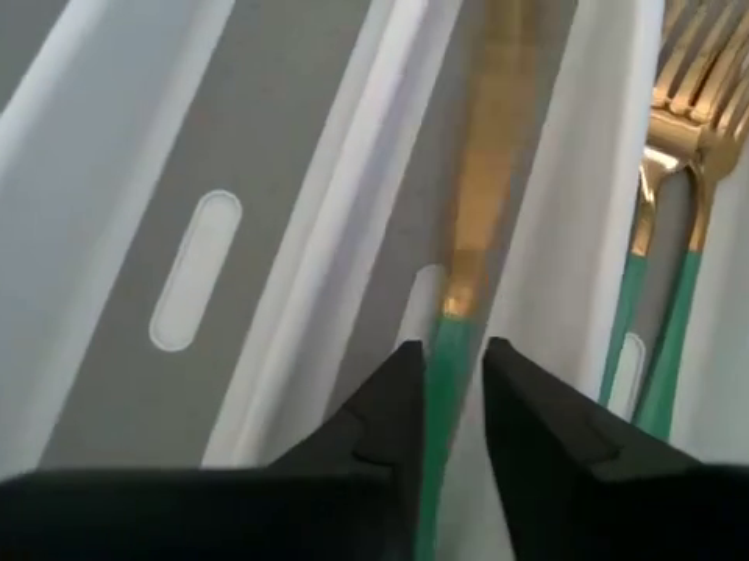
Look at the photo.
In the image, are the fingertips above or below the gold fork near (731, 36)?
below
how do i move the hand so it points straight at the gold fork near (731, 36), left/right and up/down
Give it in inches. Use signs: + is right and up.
(3.4, 2.8)
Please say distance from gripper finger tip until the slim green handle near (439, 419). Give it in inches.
0.5
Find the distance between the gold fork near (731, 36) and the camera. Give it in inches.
5.9
